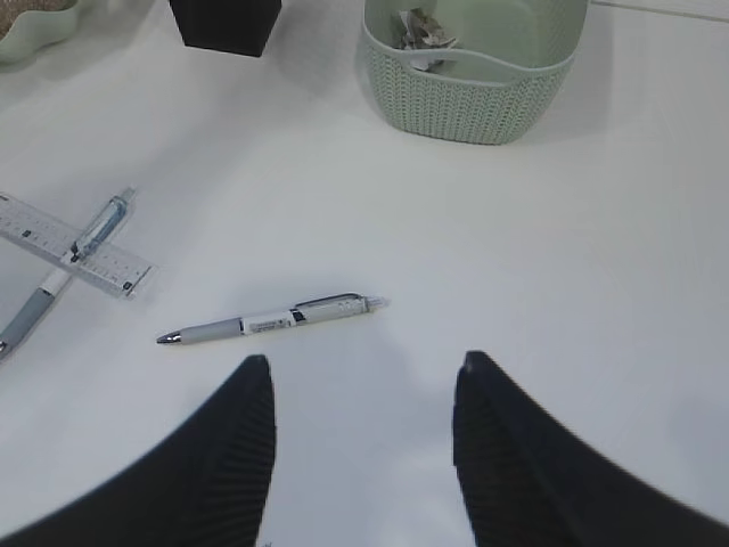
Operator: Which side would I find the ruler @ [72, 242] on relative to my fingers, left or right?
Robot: Left!
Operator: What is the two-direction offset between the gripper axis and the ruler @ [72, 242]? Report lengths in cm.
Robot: Left: 20.2 centimeters / down: 8.7 centimeters.
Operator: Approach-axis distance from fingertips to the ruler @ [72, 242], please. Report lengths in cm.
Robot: Approx. 27.6 centimeters.
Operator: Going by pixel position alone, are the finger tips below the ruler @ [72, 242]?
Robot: Yes.
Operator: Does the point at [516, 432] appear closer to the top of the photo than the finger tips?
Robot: No.
